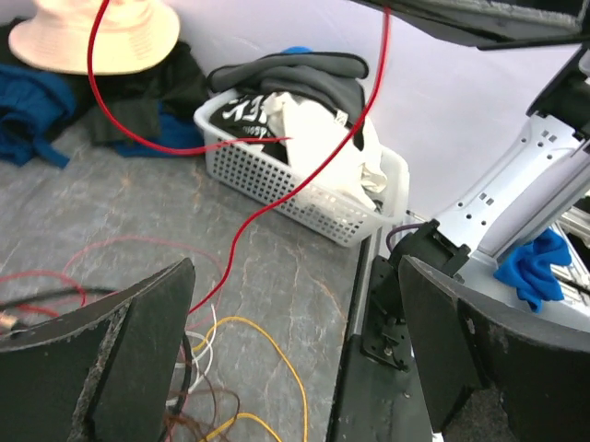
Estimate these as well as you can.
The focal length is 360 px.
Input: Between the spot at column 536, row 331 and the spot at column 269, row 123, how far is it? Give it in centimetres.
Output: roughly 54.4 centimetres
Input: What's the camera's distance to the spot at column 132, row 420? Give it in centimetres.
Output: roughly 9.5 centimetres
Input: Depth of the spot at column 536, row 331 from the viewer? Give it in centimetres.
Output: roughly 7.4 centimetres
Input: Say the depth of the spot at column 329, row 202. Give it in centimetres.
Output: roughly 54.5 centimetres
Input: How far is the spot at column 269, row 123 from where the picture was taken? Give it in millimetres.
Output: roughly 578 millimetres
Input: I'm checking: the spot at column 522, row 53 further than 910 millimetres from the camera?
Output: no
